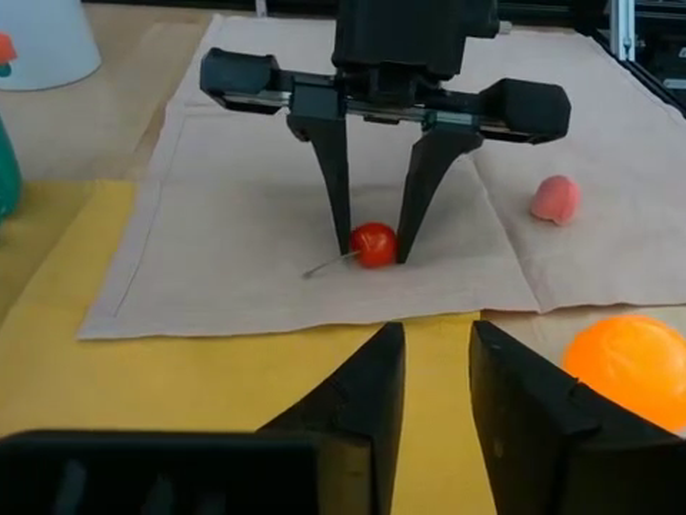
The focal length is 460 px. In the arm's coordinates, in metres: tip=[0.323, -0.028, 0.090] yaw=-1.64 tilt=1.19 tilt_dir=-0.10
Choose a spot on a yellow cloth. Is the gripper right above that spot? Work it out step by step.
Yellow cloth: at (53, 381)
Where the gripper would land: (401, 503)
Gap right in the picture ≈ -0.148 m
Gap up in the picture ≈ 0.042 m
Picture right, in the arm's axes = (cos(yaw), sin(yaw)) = (cos(-1.64), sin(-1.64)) = (-0.069, -0.998)
Picture up, in the arm's axes = (-sin(yaw), cos(yaw)) = (0.998, -0.069)
Move = gap right × picture right + gap up × picture up = -0.148 × (-0.069, -0.998) + 0.042 × (0.998, -0.069) = (0.052, 0.145) m
Target = tip + move = (0.323, -0.028) + (0.052, 0.145) = (0.375, 0.117) m
Distance to move = √(0.052² + 0.145²) = 0.154 m
Lined up (within 0.02 m)? 0.154 ≥ 0.02, so no
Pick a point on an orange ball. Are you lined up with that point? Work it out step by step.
Orange ball: at (630, 358)
Where the gripper would land: (401, 503)
Gap right in the picture ≈ 0.087 m
Gap up in the picture ≈ 0.041 m
Picture right, in the arm's axes = (cos(yaw), sin(yaw)) = (cos(-1.64), sin(-1.64)) = (-0.069, -0.998)
Picture up, in the arm's axes = (-sin(yaw), cos(yaw)) = (0.998, -0.069)
Move = gap right × picture right + gap up × picture up = 0.087 × (-0.069, -0.998) + 0.041 × (0.998, -0.069) = (0.035, -0.090) m
Target = tip + move = (0.323, -0.028) + (0.035, -0.090) = (0.358, -0.118) m
Distance to move = √(0.035² + (-0.090)²) = 0.097 m
Lined up (within 0.02 m)? 0.097 ≥ 0.02, so no
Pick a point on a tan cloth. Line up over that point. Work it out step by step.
Tan cloth: at (230, 231)
Where the gripper would land: (401, 503)
Gap right in the picture ≈ -0.100 m
Gap up in the picture ≈ 0.145 m
Picture right, in the arm's axes = (cos(yaw), sin(yaw)) = (cos(-1.64), sin(-1.64)) = (-0.069, -0.998)
Picture up, in the arm's axes = (-sin(yaw), cos(yaw)) = (0.998, -0.069)
Move = gap right × picture right + gap up × picture up = -0.100 × (-0.069, -0.998) + 0.145 × (0.998, -0.069) = (0.152, 0.090) m
Target = tip + move = (0.323, -0.028) + (0.152, 0.090) = (0.475, 0.062) m
Distance to move = √(0.152² + 0.090²) = 0.177 m
Already lined up (within 0.02 m)? 0.177 ≥ 0.02, so no
